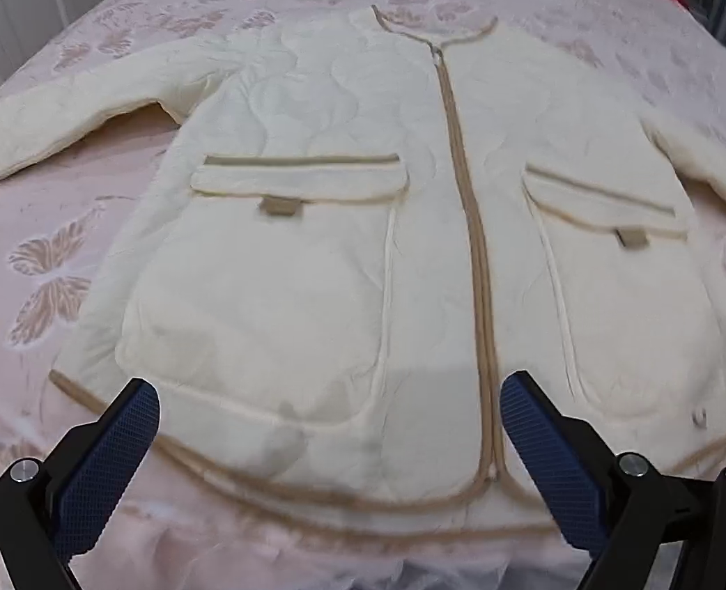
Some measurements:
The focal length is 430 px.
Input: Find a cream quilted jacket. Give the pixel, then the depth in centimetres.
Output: (327, 190), 30 centimetres
